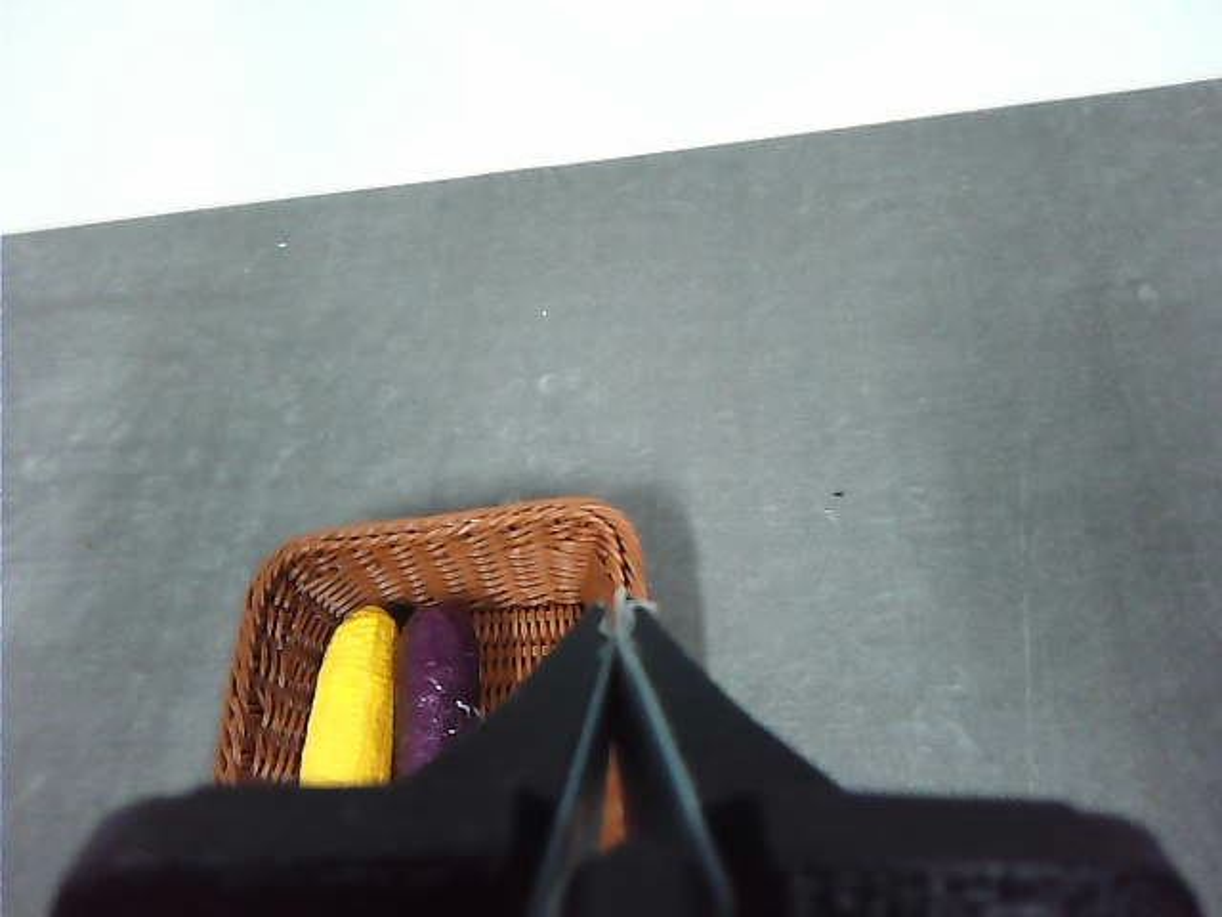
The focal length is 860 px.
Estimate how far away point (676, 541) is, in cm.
47.0
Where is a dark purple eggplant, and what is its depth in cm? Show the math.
Pixel: (440, 654)
Edge pixels: (397, 689), (481, 692)
Size in the image = sqrt((481 - 397)^2 + (692 - 689)^2) = 84 px
Real size: about 3.9 cm
Distance = focal length * real size / size in the image = 860 * 3.9 / 84 = 39.9 cm
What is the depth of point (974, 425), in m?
0.478
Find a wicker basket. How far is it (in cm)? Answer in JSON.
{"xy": [527, 564], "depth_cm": 43.3}
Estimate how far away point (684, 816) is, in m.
0.081
